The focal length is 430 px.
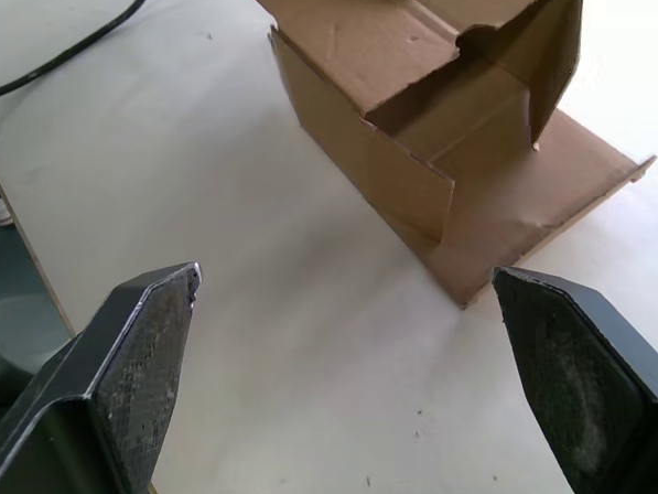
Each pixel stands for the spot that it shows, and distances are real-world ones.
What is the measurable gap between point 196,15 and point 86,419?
0.31 meters

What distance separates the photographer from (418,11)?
0.17 meters

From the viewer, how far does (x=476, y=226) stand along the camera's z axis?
0.19 metres

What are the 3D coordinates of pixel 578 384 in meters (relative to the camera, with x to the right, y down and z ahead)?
(0.041, 0.023, 0.071)

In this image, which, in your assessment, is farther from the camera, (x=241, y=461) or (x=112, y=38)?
(x=112, y=38)

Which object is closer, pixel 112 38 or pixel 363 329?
pixel 363 329

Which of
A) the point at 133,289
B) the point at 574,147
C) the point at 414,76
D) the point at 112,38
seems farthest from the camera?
the point at 112,38

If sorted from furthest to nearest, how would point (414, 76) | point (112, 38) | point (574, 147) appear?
point (112, 38) → point (574, 147) → point (414, 76)

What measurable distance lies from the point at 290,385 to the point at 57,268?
5.62 inches

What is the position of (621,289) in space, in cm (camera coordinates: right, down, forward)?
(11.4, 1.7, 16.7)

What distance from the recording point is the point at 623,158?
191mm

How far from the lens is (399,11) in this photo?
0.547ft

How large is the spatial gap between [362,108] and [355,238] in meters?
0.07

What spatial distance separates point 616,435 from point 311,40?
0.523 feet

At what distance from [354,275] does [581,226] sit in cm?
9.9

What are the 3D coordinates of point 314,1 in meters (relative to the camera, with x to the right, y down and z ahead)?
(-0.006, -0.102, 0.178)

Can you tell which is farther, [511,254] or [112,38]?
[112,38]

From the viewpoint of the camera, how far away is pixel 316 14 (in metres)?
0.17

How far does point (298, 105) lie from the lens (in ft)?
0.70

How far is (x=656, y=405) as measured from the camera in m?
0.06

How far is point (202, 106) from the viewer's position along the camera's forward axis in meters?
0.26

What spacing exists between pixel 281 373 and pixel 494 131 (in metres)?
0.15

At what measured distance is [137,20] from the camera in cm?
30.5
